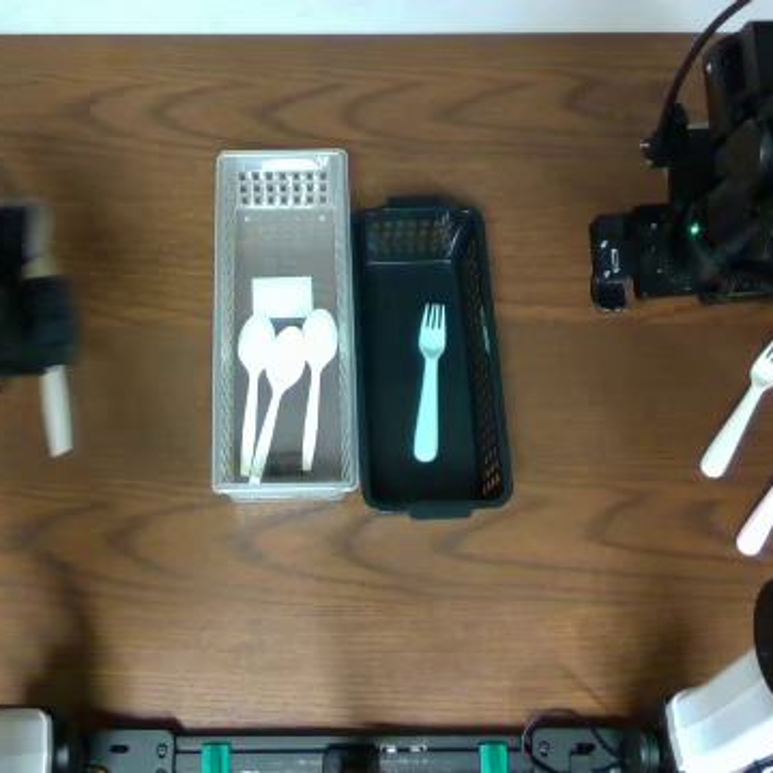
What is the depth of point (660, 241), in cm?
66.6
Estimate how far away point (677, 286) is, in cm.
66.1
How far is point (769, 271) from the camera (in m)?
0.664
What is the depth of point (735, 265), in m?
0.616
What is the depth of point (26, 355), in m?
0.693
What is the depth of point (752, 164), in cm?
50.7
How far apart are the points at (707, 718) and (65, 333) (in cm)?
50.1
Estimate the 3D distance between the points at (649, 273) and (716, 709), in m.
0.285
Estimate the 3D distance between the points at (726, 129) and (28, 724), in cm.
58.5
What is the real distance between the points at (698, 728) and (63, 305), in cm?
51.7
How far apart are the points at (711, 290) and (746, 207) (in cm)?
12.7
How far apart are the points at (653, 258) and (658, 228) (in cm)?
2.2
